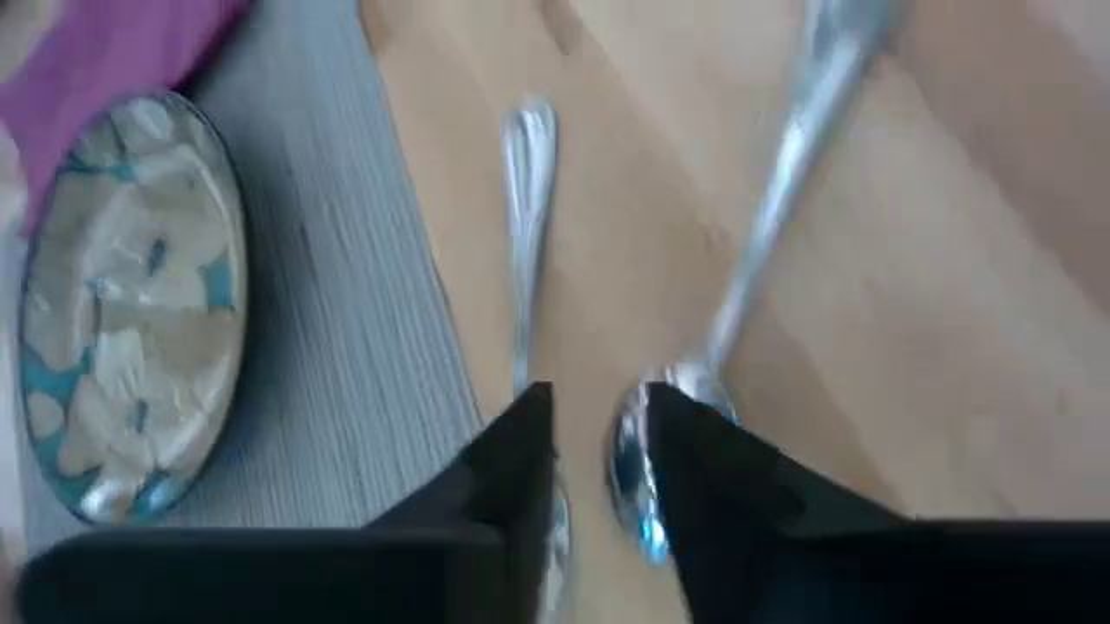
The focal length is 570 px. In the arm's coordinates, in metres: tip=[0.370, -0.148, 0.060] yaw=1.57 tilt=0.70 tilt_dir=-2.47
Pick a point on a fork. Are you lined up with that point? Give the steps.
Fork: at (524, 227)
Going straight down, the gripper lands at: (691, 412)
Gap right in the image ~ -0.055 m
Gap up in the image ~ 0.064 m
Image right, in the arm's axes = (cos(yaw), sin(yaw)) = (cos(1.57), sin(1.57)) = (0.001, 1.000)
Image up, in the arm's axes = (-sin(yaw), cos(yaw)) = (-1.000, 0.001)
Move = gap right * image right + gap up * image up = -0.055 * (0.001, 1.000) + 0.064 * (-1.000, 0.001) = (-0.064, -0.055) m
Goal = tip + move = (0.370, -0.148) + (-0.064, -0.055) = (0.306, -0.203) m
Distance to move = sqrt((-0.064)**2 + (-0.055)**2) = 0.084 m
Lined up (within 0.02 m)? 0.084 >= 0.02, so no
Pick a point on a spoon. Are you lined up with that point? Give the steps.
Spoon: at (763, 227)
Going straight down, the gripper lands at: (691, 412)
Gap right in the image ~ 0.024 m
Gap up in the image ~ 0.052 m
Image right, in the arm's axes = (cos(yaw), sin(yaw)) = (cos(1.57), sin(1.57)) = (0.001, 1.000)
Image up, in the arm's axes = (-sin(yaw), cos(yaw)) = (-1.000, 0.001)
Move = gap right * image right + gap up * image up = 0.024 * (0.001, 1.000) + 0.052 * (-1.000, 0.001) = (-0.052, 0.024) m
Goal = tip + move = (0.370, -0.148) + (-0.052, 0.024) = (0.318, -0.124) m
Distance to move = sqrt((-0.052)**2 + 0.024**2) = 0.057 m
Lined up (within 0.02 m)? 0.057 >= 0.02, so no
